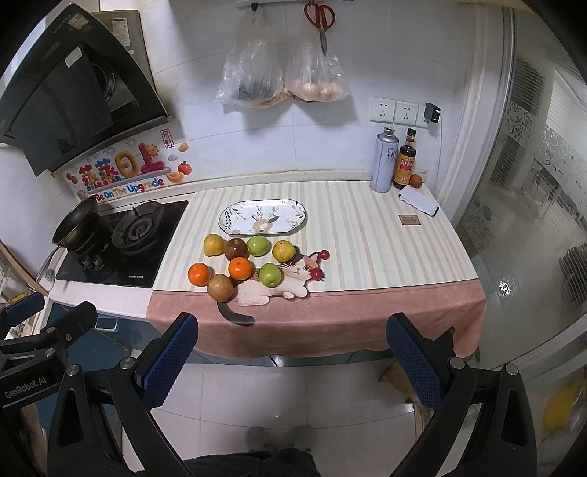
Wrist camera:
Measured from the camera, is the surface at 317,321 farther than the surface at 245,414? Nope.
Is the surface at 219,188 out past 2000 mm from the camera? Nope.
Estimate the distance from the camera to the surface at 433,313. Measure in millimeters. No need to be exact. Approximately 493 mm.
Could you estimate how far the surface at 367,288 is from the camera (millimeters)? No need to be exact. Approximately 544 mm.
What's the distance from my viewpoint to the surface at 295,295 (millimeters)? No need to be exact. Approximately 548 mm.
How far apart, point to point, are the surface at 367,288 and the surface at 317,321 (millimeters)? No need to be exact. Approximately 153 mm.
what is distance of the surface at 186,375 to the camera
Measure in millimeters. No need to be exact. Approximately 1080 mm.
